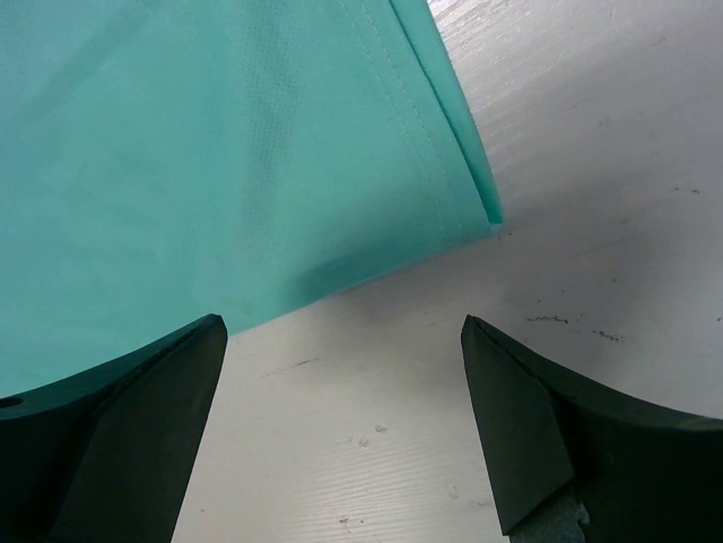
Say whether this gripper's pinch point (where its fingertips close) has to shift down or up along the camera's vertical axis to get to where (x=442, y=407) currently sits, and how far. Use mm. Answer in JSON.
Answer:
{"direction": "down", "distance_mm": 44}

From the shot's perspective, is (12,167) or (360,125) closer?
(360,125)

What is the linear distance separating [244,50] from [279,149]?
1.42 inches

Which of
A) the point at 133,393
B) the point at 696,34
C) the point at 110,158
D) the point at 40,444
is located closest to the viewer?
the point at 40,444

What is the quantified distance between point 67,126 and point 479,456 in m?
0.24

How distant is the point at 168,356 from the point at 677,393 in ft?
0.61

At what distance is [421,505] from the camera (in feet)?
0.80

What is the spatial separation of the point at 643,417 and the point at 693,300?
0.373ft

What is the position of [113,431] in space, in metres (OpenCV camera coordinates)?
(-0.047, 0.029, 0.083)

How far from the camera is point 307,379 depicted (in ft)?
0.73

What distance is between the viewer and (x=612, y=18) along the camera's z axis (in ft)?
0.41

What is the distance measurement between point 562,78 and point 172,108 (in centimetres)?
14.3

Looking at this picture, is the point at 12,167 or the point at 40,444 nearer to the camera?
the point at 40,444

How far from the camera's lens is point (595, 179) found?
0.15 meters

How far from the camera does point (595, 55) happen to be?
131 millimetres

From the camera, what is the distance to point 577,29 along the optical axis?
0.13m

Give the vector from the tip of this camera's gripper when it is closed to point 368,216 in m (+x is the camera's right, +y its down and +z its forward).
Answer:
(0.009, -0.041, 0.024)

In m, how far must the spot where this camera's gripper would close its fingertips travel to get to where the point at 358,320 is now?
0.05

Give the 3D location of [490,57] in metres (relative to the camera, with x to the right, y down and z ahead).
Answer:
(0.041, -0.070, 0.138)

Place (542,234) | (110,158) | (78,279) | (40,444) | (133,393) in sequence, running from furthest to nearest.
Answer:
(78,279), (110,158), (542,234), (133,393), (40,444)

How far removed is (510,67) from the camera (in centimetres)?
13.8

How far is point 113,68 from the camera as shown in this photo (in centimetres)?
17.3

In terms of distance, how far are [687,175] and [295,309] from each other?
0.16 meters

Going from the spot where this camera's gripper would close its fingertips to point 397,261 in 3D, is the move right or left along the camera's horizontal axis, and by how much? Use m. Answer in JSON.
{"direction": "right", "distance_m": 0.021}

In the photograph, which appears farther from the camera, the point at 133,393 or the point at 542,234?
the point at 542,234

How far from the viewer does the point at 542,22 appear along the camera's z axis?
131mm

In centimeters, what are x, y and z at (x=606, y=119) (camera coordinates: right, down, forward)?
(7.7, -5.0, 13.8)
